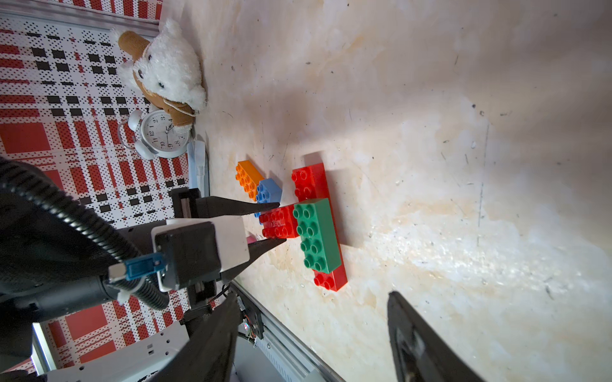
The z-distance from the camera to the green brick @ x=318, y=235 is 20.7 centimeters.
Measured in 3D, the distance from the spot at pixel x=528, y=107 to the spot at pixel x=384, y=90 is 8.3 centimeters.
Measured from the camera, the farther of the spot at pixel x=264, y=151 and the spot at pixel x=290, y=167 is the spot at pixel x=264, y=151.
Between the spot at pixel x=384, y=90 and the orange brick @ x=247, y=179, the one that lies farther from the camera is the orange brick @ x=247, y=179.
Measured from the camera, the blue brick @ x=267, y=190 is 30.0 centimeters away.
